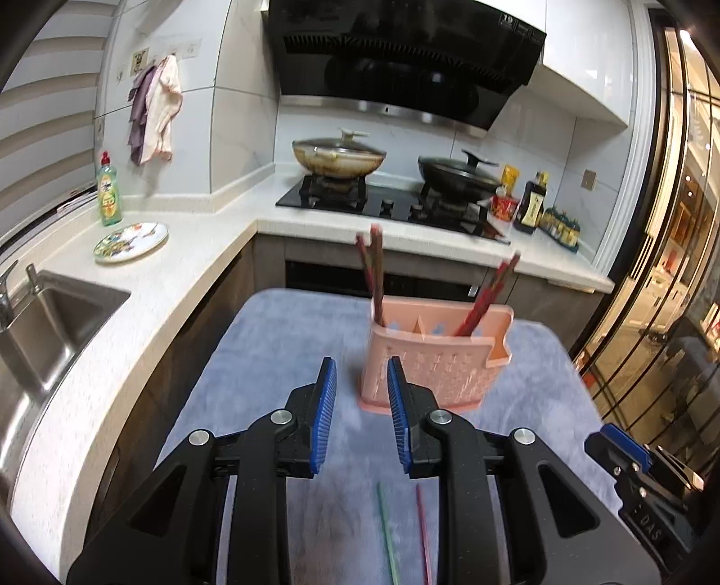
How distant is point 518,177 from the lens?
1.131m

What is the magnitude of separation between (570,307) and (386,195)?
0.851m

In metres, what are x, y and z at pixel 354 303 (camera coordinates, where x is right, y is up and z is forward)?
(-0.013, -0.022, 0.545)

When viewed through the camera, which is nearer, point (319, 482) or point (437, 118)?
point (319, 482)

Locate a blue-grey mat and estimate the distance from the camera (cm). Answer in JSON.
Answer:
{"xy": [279, 341], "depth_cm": 43.5}

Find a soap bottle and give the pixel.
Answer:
(109,189)

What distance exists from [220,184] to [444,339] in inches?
28.96

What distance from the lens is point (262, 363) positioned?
1.284 ft

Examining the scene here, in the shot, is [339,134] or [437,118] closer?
[437,118]

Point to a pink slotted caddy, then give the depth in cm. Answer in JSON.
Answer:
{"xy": [436, 355], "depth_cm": 28.7}

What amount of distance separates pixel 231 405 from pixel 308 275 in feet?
1.685

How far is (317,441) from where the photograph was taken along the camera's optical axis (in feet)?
0.245

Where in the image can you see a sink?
(54,324)

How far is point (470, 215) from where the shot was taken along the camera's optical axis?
0.946 m

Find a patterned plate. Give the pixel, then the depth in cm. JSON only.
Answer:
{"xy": [131, 236], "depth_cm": 48.8}

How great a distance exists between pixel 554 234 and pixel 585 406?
3.179ft

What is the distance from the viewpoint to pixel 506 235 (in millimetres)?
916

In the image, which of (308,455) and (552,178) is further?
(552,178)

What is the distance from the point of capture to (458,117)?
0.927m

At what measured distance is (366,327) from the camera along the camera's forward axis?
490mm

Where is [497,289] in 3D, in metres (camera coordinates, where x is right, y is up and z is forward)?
(0.162, 0.003, 0.302)

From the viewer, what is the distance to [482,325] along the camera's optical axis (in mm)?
342
